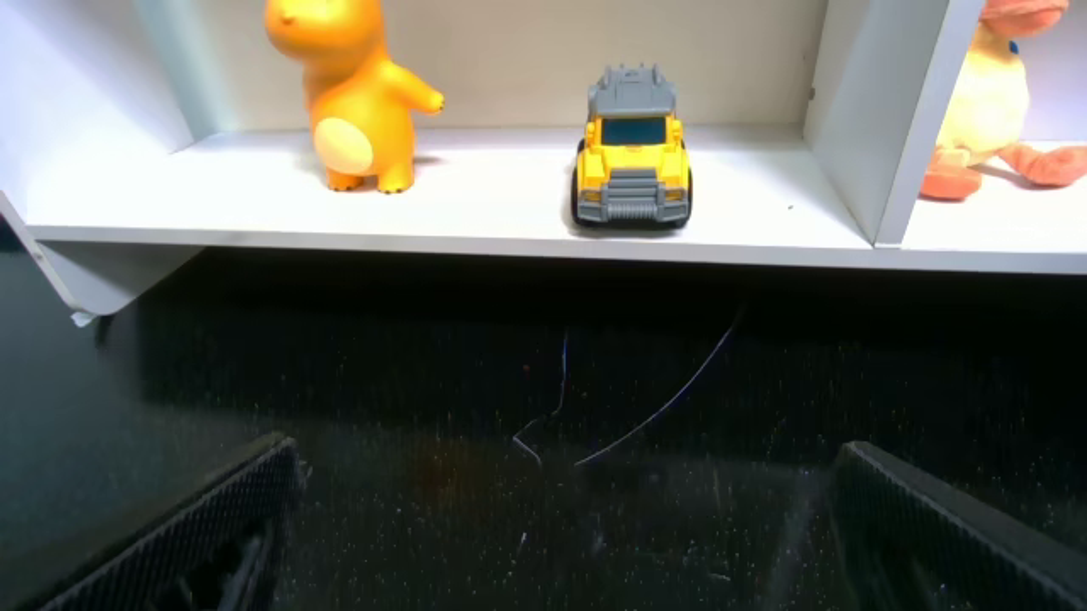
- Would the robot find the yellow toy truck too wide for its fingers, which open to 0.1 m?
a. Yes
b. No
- b
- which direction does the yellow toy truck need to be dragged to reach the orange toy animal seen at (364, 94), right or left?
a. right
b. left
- b
